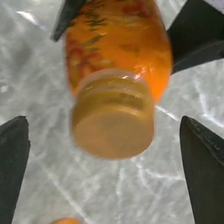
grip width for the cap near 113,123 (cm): 3.8
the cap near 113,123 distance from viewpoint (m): 0.145
